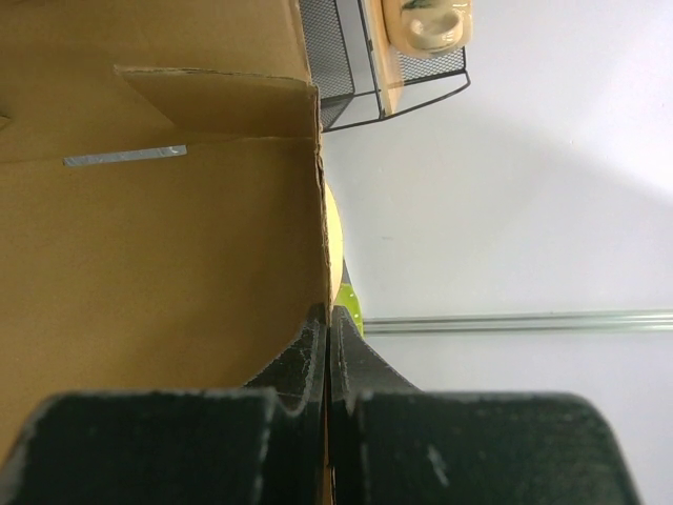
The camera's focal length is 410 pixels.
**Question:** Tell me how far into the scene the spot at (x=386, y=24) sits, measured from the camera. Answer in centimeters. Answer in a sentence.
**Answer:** The camera is separated from the spot at (x=386, y=24) by 43.8 cm.

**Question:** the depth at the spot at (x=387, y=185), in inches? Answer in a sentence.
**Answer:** The depth of the spot at (x=387, y=185) is 28.5 in.

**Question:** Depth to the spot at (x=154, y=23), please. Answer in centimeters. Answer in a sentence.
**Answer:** The camera is separated from the spot at (x=154, y=23) by 14.8 cm.

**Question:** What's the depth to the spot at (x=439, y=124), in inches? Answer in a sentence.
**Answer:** The estimated depth of the spot at (x=439, y=124) from the camera is 25.4 in.

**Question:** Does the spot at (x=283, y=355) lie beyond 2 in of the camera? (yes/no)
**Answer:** yes

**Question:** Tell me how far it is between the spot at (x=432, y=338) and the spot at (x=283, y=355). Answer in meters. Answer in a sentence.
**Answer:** The distance from the spot at (x=432, y=338) to the spot at (x=283, y=355) is 0.796 m.

